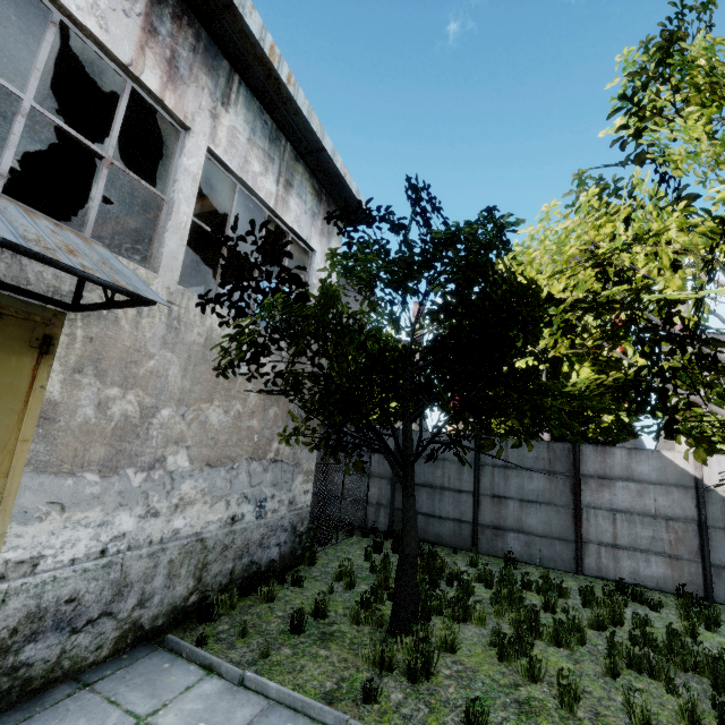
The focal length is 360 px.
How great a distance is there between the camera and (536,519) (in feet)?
36.7

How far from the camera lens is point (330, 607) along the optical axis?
702 cm

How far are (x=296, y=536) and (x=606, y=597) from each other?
7713mm

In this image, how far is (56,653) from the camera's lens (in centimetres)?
434

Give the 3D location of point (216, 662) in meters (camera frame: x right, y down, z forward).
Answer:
(-1.95, 4.02, 4.86)

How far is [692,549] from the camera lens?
31.7ft

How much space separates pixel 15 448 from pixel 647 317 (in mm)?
8245

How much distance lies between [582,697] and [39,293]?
28.8 feet

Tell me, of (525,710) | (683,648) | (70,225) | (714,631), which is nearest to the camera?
(525,710)

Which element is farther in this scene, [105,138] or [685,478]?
[685,478]

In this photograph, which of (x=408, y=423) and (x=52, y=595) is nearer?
(x=52, y=595)

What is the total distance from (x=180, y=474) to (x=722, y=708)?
26.9 feet

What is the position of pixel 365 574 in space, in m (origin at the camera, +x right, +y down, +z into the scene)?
(0.07, 5.21, 8.89)

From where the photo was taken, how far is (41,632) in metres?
4.21

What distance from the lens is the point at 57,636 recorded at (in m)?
4.35

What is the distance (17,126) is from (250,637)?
7556 mm

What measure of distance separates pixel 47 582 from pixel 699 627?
1190 centimetres

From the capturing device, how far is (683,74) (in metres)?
4.73

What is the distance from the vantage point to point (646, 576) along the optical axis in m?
9.92

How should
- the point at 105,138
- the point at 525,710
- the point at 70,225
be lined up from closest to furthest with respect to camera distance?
the point at 525,710 < the point at 105,138 < the point at 70,225

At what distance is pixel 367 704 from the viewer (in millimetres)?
4559

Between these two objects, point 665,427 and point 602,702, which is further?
point 602,702

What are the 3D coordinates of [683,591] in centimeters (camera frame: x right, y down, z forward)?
(794, 567, 896)
